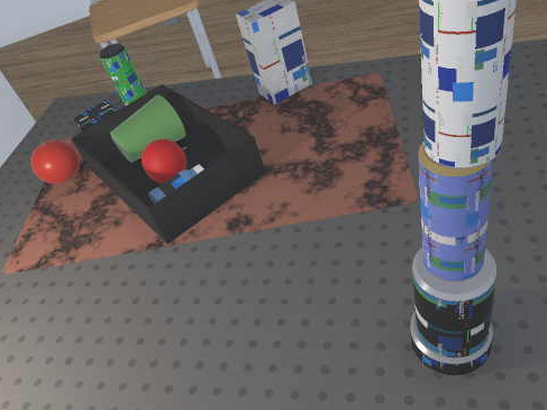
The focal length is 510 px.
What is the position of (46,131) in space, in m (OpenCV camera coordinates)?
(-0.496, -0.160, 1.128)

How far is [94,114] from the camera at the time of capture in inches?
42.28

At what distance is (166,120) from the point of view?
0.908 m

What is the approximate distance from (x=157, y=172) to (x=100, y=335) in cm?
27.8

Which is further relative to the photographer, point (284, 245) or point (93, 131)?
point (93, 131)

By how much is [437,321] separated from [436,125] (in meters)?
0.216

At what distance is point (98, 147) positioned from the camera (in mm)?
963

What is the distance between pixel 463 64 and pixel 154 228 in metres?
0.588

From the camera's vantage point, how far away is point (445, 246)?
1.344 ft

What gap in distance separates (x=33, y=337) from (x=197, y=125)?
46.1cm

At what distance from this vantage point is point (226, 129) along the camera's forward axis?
859 mm

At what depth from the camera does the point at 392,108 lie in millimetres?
891

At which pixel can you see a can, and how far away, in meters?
(454,217), 0.383 meters

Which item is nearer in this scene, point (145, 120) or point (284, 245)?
point (284, 245)

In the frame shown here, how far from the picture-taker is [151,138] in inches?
35.62

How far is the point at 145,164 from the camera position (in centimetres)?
84.1

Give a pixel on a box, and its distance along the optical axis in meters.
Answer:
[275,47], 0.925 meters

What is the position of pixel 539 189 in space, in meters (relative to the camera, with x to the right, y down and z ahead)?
(0.365, -0.022, 0.681)
